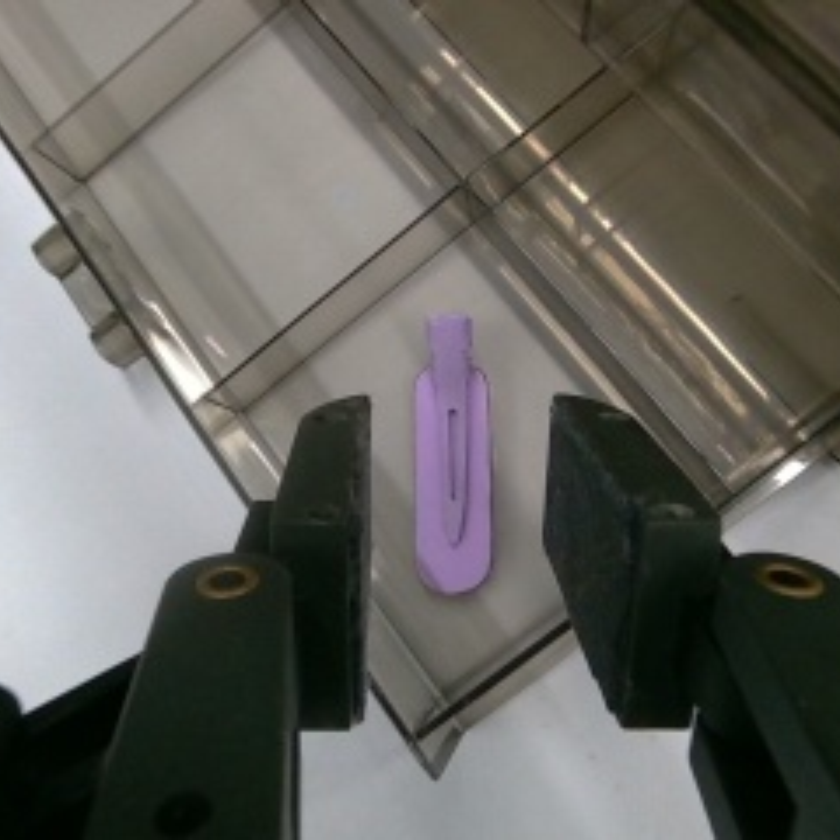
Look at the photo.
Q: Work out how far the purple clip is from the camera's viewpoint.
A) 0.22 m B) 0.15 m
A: B
